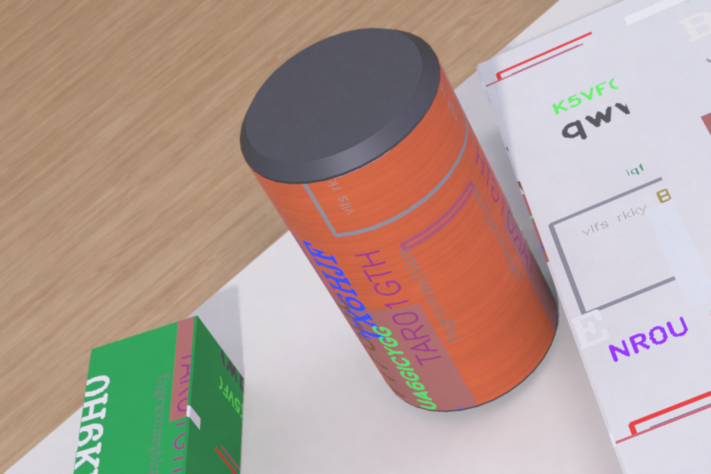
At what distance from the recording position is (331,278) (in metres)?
0.470

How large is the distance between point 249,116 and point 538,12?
5.421 ft

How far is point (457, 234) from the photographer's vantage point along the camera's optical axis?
1.492 feet

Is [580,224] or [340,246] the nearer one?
[340,246]

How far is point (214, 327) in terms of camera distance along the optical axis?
1.928ft

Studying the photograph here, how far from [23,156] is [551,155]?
1.923m

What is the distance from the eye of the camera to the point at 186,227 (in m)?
2.056

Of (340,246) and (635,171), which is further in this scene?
(635,171)

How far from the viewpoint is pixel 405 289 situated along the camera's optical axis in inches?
18.13

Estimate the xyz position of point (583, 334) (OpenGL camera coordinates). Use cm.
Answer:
(7.1, -3.0, -46.3)

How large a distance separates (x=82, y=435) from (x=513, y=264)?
0.161 metres

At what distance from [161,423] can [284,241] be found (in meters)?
0.125

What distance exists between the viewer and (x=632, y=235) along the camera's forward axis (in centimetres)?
48.3

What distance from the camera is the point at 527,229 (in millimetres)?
554

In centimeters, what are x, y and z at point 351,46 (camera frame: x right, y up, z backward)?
(-0.1, 5.9, -46.1)

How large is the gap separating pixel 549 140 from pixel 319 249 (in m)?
0.115

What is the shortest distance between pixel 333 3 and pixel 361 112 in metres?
1.881

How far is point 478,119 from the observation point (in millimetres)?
609

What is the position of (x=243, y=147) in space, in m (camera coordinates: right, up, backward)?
(-0.034, 0.027, -0.453)

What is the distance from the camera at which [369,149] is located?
1.398ft
